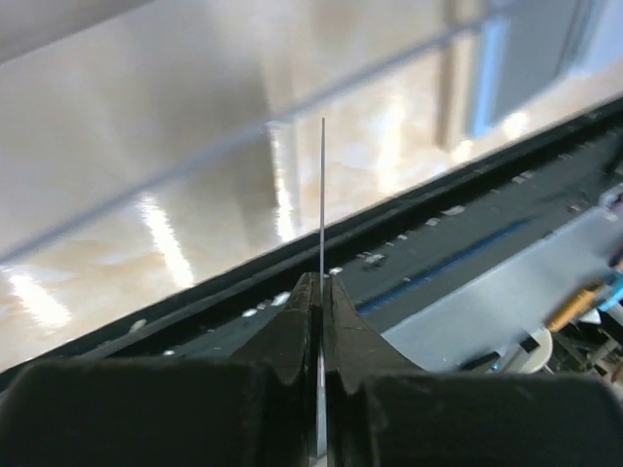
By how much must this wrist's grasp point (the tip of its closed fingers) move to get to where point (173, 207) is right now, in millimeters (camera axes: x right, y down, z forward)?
(-53, -29, 4)

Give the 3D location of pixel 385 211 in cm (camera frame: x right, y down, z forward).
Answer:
(4.2, -1.2, 23.5)

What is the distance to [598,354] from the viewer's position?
4.541m

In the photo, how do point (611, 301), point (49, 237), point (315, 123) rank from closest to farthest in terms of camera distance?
point (49, 237), point (315, 123), point (611, 301)

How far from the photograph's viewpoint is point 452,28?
16.1 cm

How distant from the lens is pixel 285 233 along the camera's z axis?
19.8 centimetres

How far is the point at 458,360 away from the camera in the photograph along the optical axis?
1.893 ft

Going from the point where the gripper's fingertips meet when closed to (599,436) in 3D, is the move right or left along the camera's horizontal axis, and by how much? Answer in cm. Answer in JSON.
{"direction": "right", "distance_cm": 1.7}

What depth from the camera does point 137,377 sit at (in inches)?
1.29

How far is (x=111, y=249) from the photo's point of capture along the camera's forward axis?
0.152m

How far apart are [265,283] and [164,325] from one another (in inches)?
2.08

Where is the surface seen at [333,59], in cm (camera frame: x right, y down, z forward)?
(0.8, -6.0, 14.4)

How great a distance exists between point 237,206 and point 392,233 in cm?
11.4

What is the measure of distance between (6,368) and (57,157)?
3.97 inches

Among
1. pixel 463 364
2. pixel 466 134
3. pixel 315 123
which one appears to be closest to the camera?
pixel 315 123

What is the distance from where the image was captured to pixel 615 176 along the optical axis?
0.376 metres

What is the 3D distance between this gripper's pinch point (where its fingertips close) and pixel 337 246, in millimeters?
85

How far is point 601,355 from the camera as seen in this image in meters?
4.510

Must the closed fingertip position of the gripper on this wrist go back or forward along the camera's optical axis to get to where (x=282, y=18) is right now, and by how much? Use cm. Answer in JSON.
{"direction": "back", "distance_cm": 2.4}

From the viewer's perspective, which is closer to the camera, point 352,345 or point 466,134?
point 352,345

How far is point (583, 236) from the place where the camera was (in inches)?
18.79

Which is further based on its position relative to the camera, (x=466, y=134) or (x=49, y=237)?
(x=466, y=134)

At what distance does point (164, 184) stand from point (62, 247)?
0.039 meters

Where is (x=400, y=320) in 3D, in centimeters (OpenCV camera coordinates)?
(7.2, 7.1, 34.1)

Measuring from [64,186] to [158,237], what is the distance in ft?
0.131

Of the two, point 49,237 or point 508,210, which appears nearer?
point 49,237

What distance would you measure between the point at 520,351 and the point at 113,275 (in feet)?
2.546
